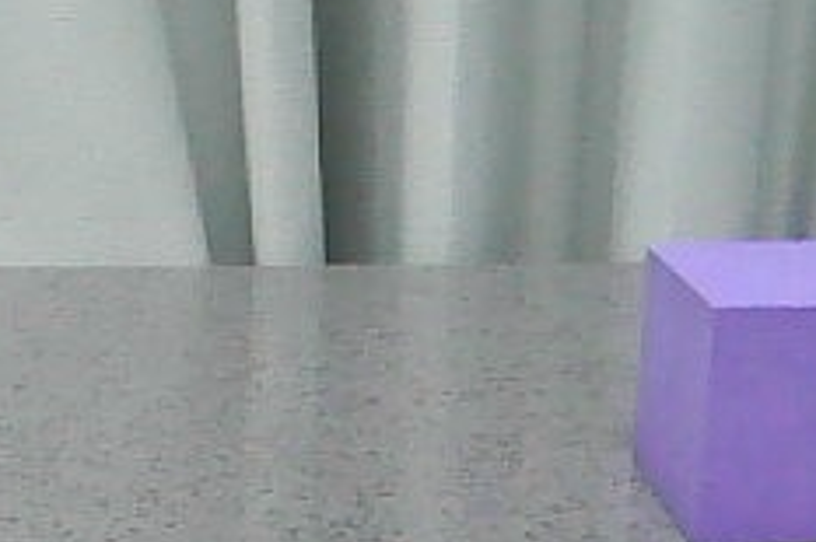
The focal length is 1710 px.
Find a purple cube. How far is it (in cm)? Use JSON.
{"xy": [803, 379], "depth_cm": 39.4}
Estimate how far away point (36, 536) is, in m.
0.417
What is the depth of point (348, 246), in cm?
69.4
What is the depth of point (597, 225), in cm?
69.3
